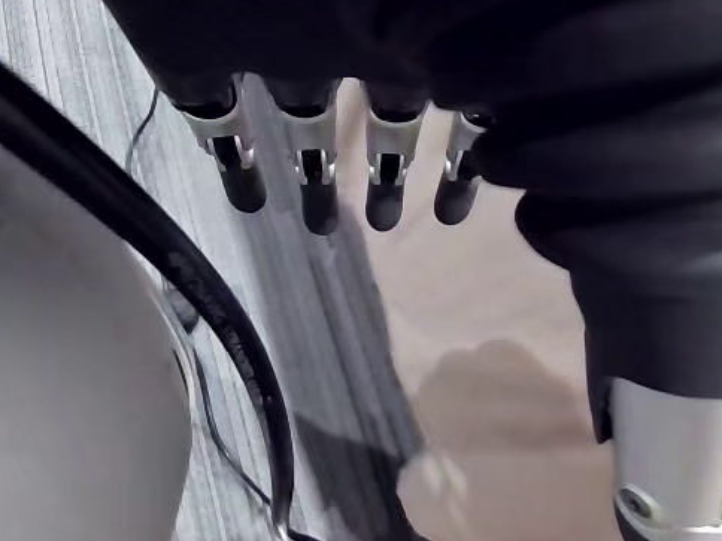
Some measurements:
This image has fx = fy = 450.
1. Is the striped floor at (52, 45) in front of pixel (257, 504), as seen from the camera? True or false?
False
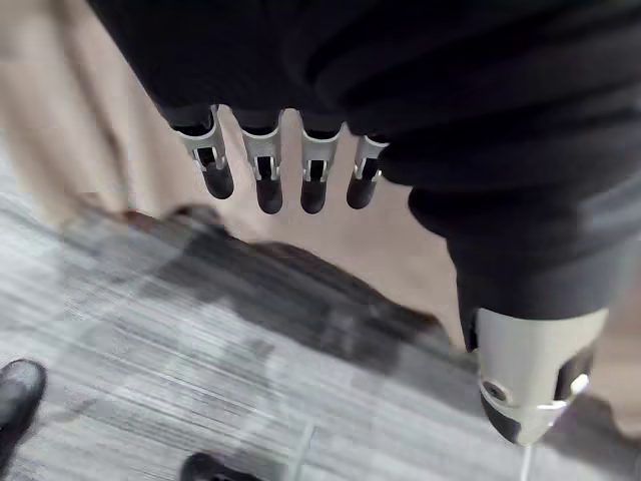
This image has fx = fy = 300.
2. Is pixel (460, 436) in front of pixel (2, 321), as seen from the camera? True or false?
False
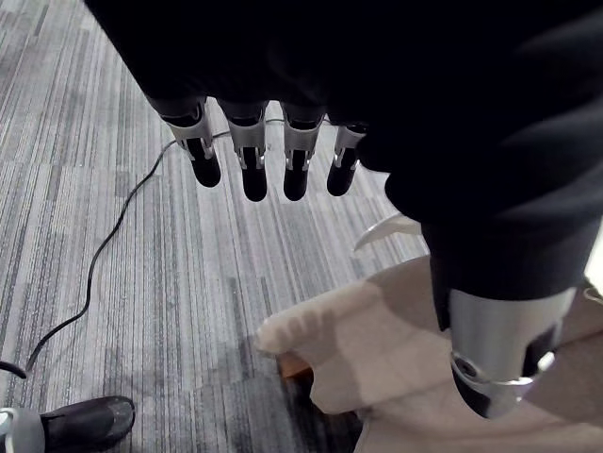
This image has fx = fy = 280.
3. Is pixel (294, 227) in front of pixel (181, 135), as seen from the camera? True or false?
False
